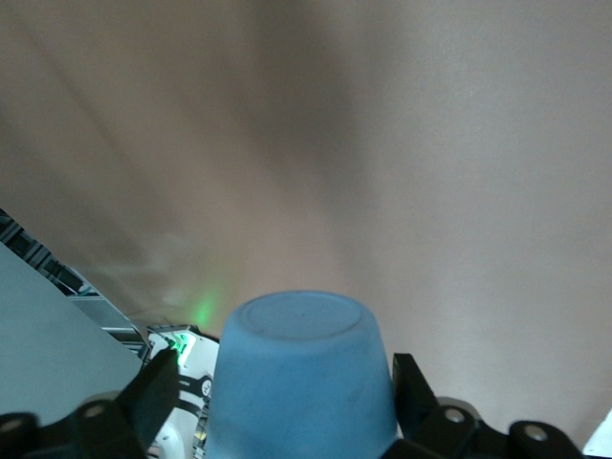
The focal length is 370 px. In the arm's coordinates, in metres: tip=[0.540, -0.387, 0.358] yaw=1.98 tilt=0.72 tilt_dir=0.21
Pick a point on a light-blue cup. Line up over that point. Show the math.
Light-blue cup: pixel (302, 389)
Where the gripper would land: (347, 68)
Error right in the picture ≈ 0.013 m (measured parallel to the ground, though from here the point appears left of the landing spot)
Error up in the picture ≈ 0.035 m (measured parallel to the ground, though from here the point appears below the landing spot)
Picture right, in the arm's axes = (cos(yaw), sin(yaw)) = (cos(1.98), sin(1.98)) = (-0.398, 0.917)
Picture up, in the arm's axes = (-sin(yaw), cos(yaw)) = (-0.917, -0.398)
Move = error right × picture right + error up × picture up = 0.013 × (-0.398, 0.917) + 0.035 × (-0.917, -0.398) = (-0.037, -0.002) m
New position = tip + move = (0.540, -0.387) + (-0.037, -0.002) = (0.503, -0.389) m
Distance to move = √((-0.037)² + (-0.002)²) = 0.037 m
Lined up before moving (within 0.02 m)? 0.037 ≥ 0.02, so no
